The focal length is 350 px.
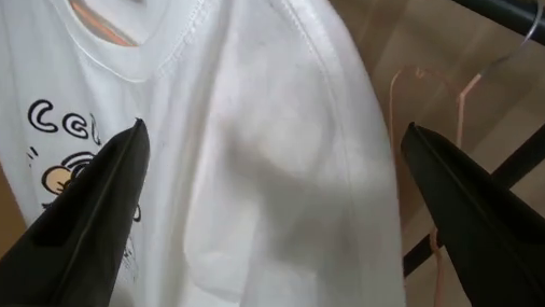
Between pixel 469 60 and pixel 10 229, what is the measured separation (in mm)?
1455

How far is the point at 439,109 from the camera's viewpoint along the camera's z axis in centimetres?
61.7

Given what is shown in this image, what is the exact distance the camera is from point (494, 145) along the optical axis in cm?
56.1

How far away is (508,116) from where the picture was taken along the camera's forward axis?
53.0 cm

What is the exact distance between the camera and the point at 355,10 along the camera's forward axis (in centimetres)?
64.3

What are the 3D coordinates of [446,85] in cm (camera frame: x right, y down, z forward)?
(28.7, -11.2, 58.5)

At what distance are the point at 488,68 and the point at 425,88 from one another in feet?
0.343

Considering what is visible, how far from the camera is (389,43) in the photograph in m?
0.608

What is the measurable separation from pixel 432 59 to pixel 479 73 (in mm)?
74

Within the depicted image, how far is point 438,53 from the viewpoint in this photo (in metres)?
0.569

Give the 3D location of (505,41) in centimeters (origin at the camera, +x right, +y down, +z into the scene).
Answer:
(32.4, -15.6, 49.4)

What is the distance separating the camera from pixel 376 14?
0.622 meters

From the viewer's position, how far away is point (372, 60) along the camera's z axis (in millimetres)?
655

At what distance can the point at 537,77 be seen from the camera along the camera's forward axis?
0.481 metres

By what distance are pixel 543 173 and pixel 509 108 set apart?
0.376ft

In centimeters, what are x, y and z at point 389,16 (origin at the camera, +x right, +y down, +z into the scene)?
(19.8, -23.2, 59.4)
